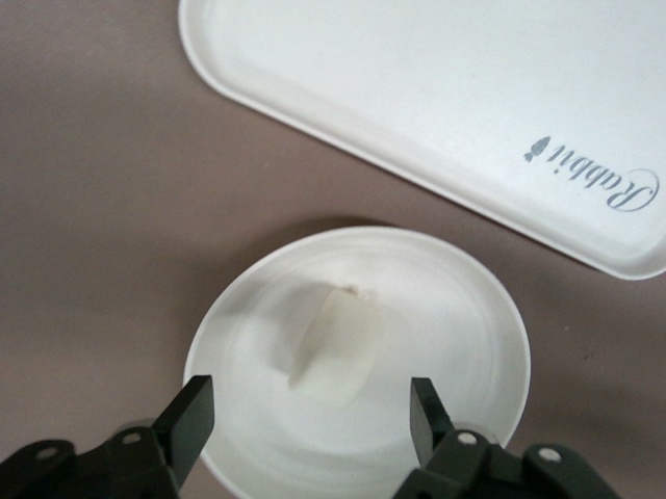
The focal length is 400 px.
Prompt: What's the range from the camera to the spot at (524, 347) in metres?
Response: 0.22

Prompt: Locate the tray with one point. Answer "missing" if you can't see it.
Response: (436, 93)

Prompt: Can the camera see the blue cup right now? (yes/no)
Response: no

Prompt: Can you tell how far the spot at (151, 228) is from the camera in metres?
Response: 0.22

